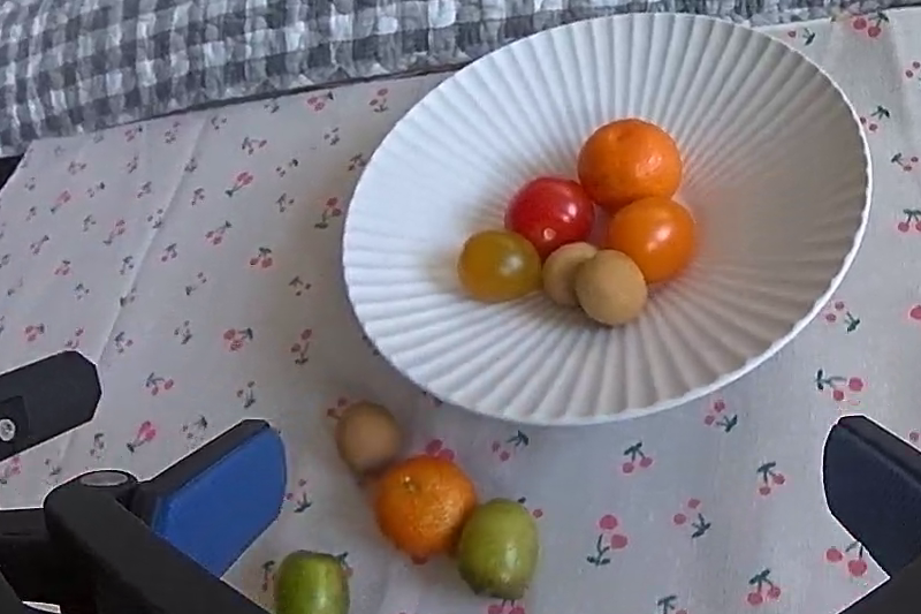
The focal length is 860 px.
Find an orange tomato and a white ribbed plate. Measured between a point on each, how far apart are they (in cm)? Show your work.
Orange tomato: at (628, 159), depth: about 35.0 cm
White ribbed plate: at (775, 154), depth: about 35.0 cm
Offset across the image: about 6.2 cm
Depth offset = 35.0 - 35.0 = 0.0 cm
Distance = sqrt(offset across the image^2 + depth offset^2) = sqrt(6.2^2 + 0.0^2) = 6.2 cm
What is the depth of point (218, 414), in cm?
36.5
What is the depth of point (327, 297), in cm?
39.2
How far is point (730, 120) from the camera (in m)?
0.372
